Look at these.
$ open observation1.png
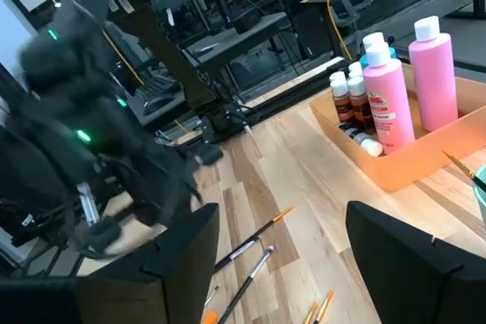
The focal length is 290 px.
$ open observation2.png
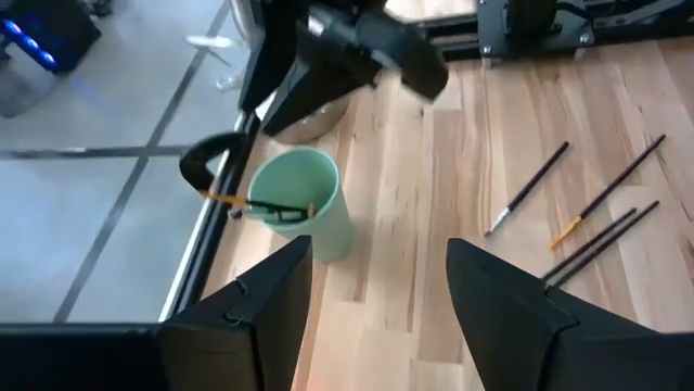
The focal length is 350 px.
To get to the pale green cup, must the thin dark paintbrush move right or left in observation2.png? Left
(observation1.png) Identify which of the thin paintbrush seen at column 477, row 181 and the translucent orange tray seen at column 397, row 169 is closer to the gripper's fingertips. The thin paintbrush
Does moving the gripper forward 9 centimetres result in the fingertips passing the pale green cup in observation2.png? No
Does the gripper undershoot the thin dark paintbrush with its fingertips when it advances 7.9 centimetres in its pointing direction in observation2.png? Yes
